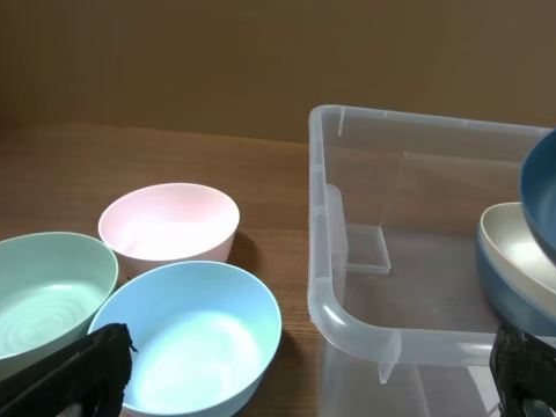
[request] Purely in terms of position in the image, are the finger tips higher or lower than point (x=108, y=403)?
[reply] higher
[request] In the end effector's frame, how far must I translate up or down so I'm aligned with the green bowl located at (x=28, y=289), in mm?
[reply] down by 116 mm
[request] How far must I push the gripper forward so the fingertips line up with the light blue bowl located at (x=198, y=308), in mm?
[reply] 162 mm
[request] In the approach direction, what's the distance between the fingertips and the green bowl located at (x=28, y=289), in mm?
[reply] 168 mm
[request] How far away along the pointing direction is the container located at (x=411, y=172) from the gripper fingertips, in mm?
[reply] 298 mm
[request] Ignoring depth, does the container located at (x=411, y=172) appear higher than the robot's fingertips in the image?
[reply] yes
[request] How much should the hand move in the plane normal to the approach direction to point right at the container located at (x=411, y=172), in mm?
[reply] right by 102 mm, down by 65 mm
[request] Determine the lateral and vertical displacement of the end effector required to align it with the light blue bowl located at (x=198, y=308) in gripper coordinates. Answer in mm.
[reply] left by 91 mm, down by 130 mm
